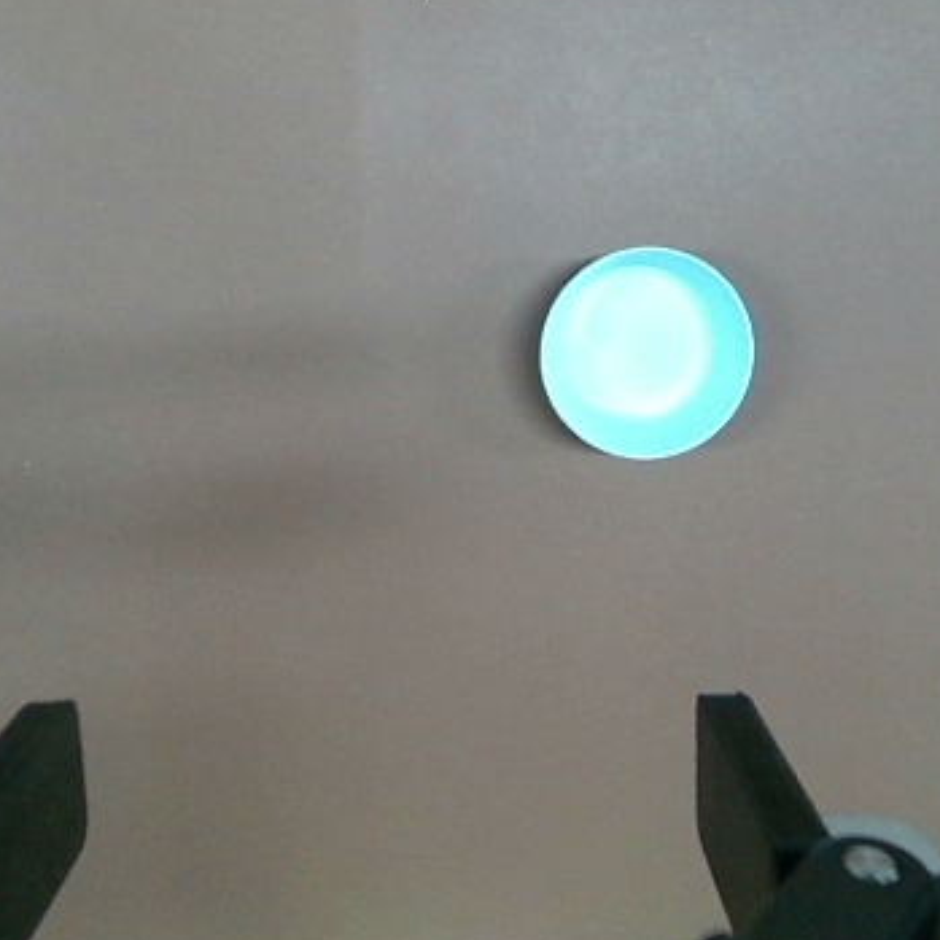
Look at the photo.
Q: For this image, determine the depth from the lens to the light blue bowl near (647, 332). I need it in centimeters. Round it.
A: About 62 centimeters from the camera.
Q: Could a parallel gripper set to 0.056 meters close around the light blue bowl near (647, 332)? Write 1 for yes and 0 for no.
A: 0
